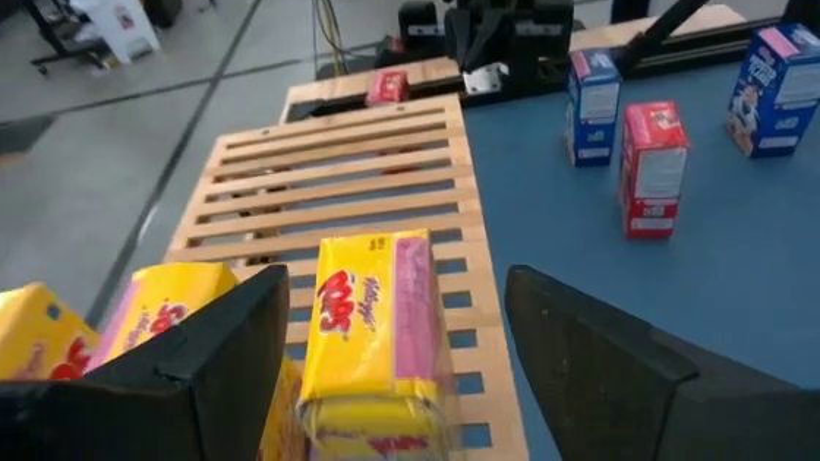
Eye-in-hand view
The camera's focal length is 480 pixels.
To bring the jaws onto the yellow cereal box located at (10, 335) vertically in the wrist view, the gripper should travel 6.0 centimeters down.
The lateral move that lines the hand up with the red box located at (655, 144) is 24.9 centimeters right.
The axial distance from the jaws to the yellow cereal box located at (10, 335) is 6.2 centimeters.
The approach depth from the fingertips to the red box located at (655, 144) is about 30.6 centimeters.
